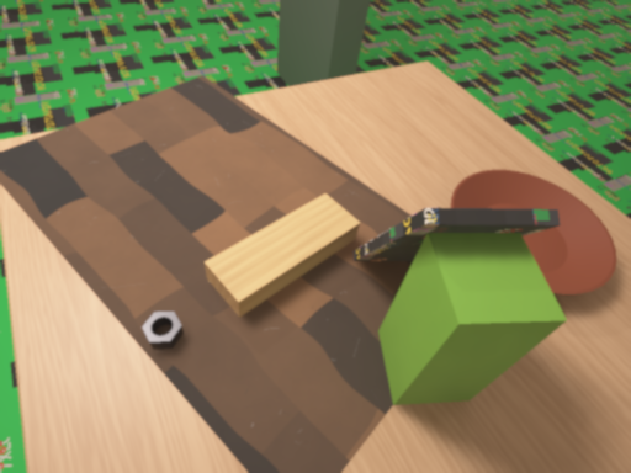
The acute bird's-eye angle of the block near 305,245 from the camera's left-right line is 42°.
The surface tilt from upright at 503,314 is 90°.
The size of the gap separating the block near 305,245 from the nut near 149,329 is 4.2 cm.
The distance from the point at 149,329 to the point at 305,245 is 14.6 cm.
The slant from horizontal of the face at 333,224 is 0°.
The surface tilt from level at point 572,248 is 23°.
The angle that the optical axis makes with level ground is 50°.
